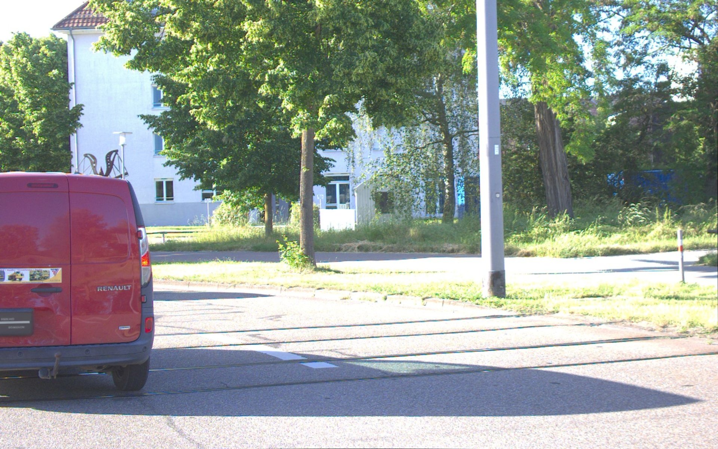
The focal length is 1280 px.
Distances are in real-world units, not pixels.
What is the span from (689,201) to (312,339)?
88.6 feet

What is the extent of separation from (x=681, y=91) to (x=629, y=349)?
85.6 ft

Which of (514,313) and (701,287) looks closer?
(514,313)

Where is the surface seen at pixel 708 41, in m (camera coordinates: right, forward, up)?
(11.56, 42.08, 5.81)

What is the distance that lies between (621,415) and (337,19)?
14.8 meters

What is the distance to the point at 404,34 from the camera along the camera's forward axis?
24.2 metres

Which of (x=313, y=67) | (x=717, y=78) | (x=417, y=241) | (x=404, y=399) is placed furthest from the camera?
(x=717, y=78)

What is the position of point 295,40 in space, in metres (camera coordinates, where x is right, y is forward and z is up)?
(-1.07, 22.55, 3.13)

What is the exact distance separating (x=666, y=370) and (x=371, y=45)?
12647mm

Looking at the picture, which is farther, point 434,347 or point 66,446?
point 434,347

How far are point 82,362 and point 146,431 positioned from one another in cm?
98

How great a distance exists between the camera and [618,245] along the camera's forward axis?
29238 millimetres

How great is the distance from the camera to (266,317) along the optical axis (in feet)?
55.4

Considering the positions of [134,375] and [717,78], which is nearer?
[134,375]

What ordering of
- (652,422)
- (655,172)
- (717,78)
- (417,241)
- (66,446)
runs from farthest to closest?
1. (655,172)
2. (717,78)
3. (417,241)
4. (652,422)
5. (66,446)

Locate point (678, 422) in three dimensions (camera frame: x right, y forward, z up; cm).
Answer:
(218, 868, -137)

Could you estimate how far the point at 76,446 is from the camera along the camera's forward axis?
8189mm

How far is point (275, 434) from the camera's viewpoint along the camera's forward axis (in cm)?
838

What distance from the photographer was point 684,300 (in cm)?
1828

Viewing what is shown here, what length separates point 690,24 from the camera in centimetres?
3792

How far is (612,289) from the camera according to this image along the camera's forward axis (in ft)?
64.8

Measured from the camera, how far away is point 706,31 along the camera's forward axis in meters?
39.5

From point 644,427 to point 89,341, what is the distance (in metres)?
3.98
